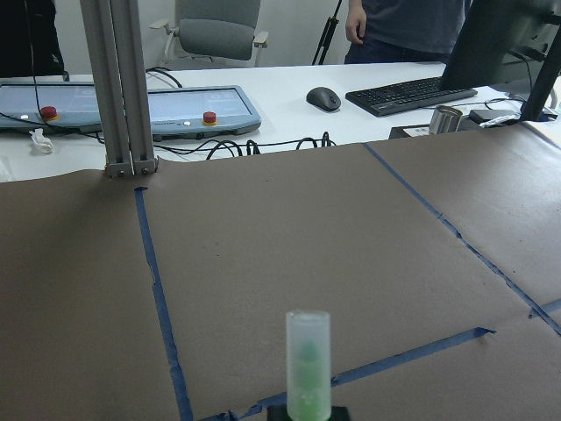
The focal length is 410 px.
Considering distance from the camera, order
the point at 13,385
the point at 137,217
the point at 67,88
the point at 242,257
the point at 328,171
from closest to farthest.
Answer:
1. the point at 13,385
2. the point at 242,257
3. the point at 137,217
4. the point at 328,171
5. the point at 67,88

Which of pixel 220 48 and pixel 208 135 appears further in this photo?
pixel 220 48

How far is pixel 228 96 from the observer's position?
1.037 meters

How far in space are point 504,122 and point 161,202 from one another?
918mm

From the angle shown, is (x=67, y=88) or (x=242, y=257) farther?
(x=67, y=88)

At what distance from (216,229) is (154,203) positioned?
96 millimetres

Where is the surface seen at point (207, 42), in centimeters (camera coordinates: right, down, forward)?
(-37.7, -87.2, 208.8)

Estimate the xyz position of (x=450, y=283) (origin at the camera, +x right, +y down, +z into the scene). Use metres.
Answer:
(0.200, 0.084, 0.482)

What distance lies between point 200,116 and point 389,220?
54.5 centimetres

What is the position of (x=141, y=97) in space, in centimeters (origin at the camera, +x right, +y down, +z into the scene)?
(-17.8, -14.7, 52.1)

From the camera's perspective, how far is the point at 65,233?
48.4cm

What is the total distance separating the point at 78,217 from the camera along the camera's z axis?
507 millimetres

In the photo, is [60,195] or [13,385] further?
[60,195]

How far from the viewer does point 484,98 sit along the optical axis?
1.268 m

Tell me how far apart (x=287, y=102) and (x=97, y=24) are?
701 millimetres

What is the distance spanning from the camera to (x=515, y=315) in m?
0.453

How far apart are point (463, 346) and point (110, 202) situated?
0.453 m

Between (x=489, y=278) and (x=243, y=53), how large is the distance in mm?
1927

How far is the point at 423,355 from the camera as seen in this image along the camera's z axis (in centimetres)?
39.9

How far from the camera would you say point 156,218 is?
523 millimetres

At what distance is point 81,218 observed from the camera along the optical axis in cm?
50.8

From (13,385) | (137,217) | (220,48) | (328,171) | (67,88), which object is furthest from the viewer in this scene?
(220,48)

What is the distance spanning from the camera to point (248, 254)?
0.488 meters
